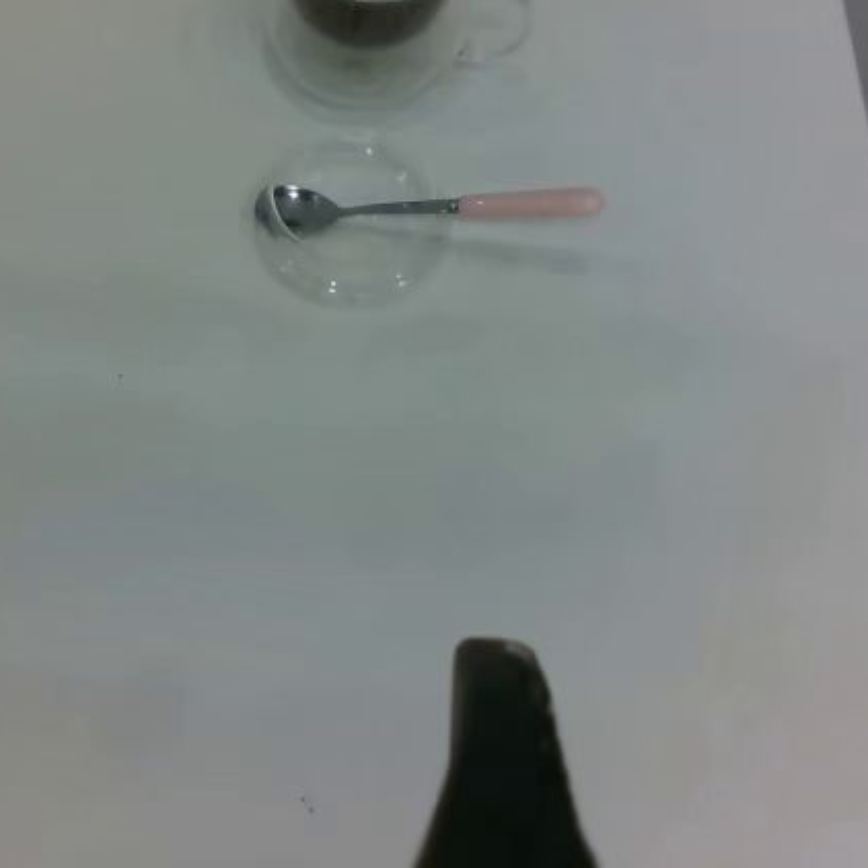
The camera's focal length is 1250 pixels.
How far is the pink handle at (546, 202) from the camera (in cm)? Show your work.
Actual size ~ 6.0 cm
Opposite edges: (459, 206), (603, 201)
Apparent size = sqrt((603 - 459)**2 + (206 - 201)**2) = 144 px
Depth = focal length * actual size / apparent size = 1250 * 6.0 / 144 = 52.1 cm
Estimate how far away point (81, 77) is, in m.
0.586
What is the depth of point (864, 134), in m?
0.594
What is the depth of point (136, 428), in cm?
50.3
